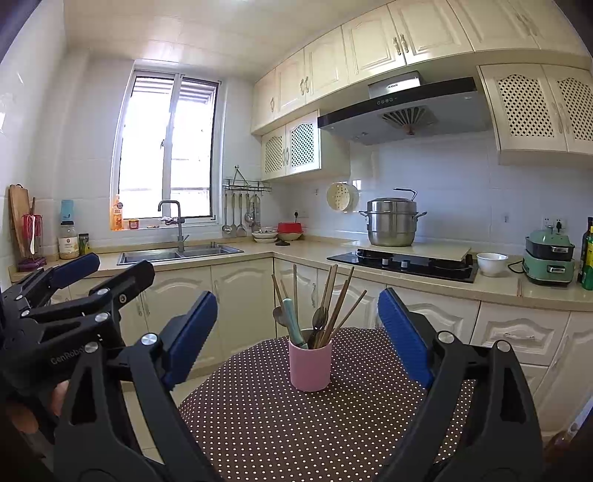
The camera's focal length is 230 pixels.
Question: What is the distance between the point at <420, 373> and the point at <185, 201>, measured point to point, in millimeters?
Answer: Roughly 1874 millimeters in a straight line.

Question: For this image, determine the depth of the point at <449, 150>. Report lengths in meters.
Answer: Around 1.026 meters.

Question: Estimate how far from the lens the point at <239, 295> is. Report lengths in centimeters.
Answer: The depth is 128.0 centimeters.

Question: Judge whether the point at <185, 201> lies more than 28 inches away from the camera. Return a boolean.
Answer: True

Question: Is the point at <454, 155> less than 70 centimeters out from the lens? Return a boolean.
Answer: False

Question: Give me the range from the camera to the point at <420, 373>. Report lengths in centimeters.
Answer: It's roughly 6.1 centimeters from the lens.

